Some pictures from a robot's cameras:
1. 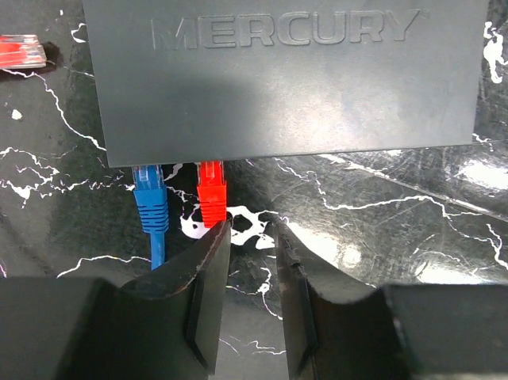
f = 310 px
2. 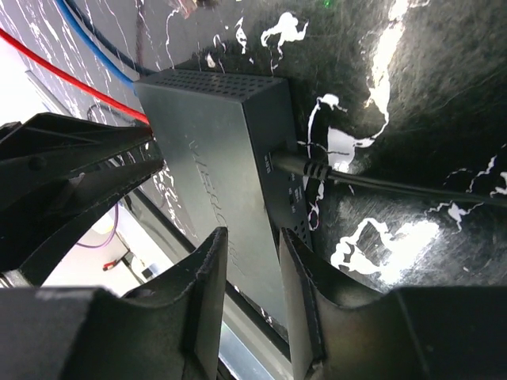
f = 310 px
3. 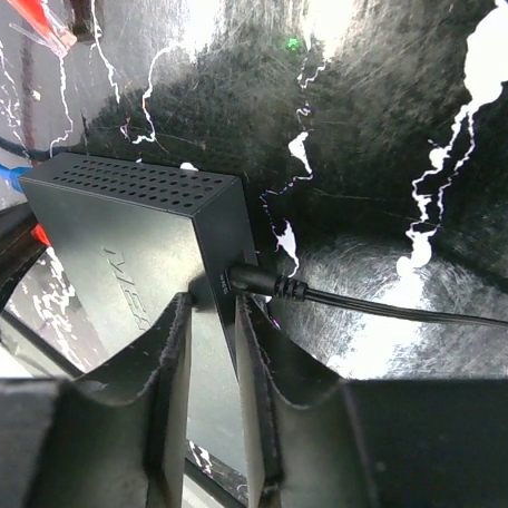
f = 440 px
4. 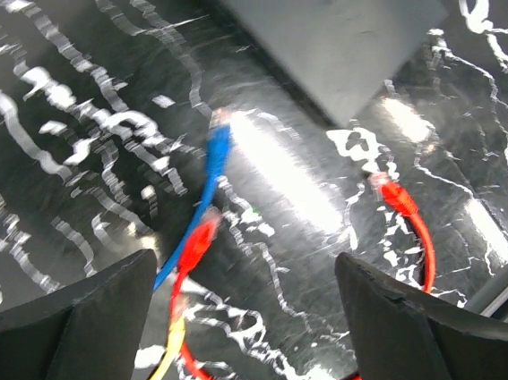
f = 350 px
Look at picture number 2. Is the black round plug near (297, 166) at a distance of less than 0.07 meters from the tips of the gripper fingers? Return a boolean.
true
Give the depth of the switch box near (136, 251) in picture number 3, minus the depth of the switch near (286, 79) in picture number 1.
0.030 meters
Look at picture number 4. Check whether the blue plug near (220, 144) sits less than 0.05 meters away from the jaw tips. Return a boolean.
false
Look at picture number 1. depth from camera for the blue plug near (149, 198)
0.145 meters
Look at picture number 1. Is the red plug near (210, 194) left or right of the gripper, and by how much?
0.019 meters to the left
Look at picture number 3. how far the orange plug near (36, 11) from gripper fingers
0.108 meters
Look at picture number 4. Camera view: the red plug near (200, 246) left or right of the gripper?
left
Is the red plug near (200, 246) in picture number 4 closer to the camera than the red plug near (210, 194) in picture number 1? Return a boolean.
false
